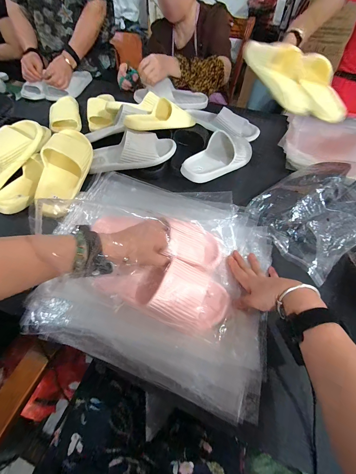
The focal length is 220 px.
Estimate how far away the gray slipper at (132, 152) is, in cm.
62.0
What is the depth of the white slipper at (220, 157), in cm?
63.0
